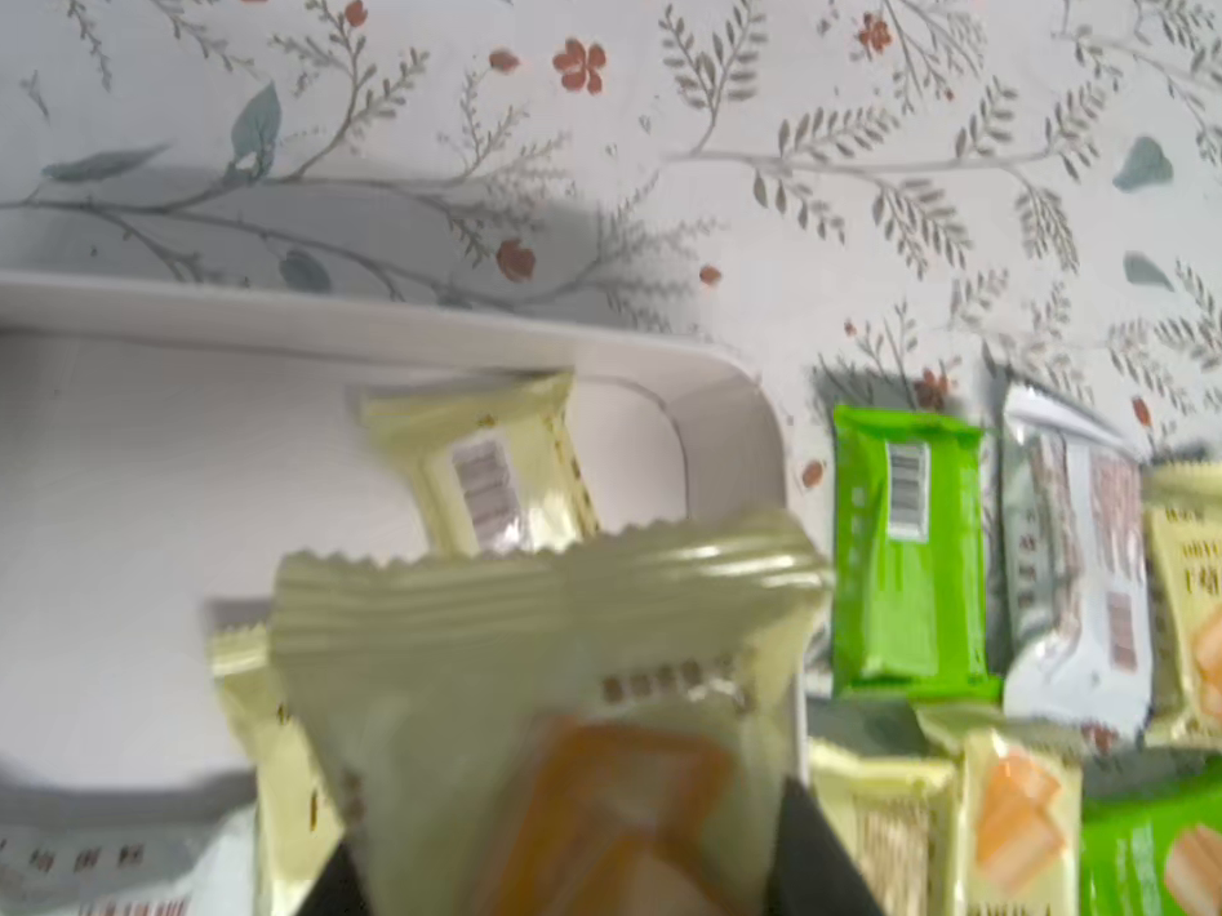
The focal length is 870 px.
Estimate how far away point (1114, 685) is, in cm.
24.6
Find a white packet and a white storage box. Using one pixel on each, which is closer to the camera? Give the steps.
White packet: pixel (1070, 475), depth ≈ 25.7 cm
White storage box: pixel (38, 458), depth ≈ 19.2 cm
Comparison: 19.2 < 25.7
Answer: white storage box
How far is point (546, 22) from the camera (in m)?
0.254
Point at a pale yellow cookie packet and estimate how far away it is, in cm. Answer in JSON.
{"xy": [476, 448], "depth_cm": 20.6}
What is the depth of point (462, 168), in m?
0.237
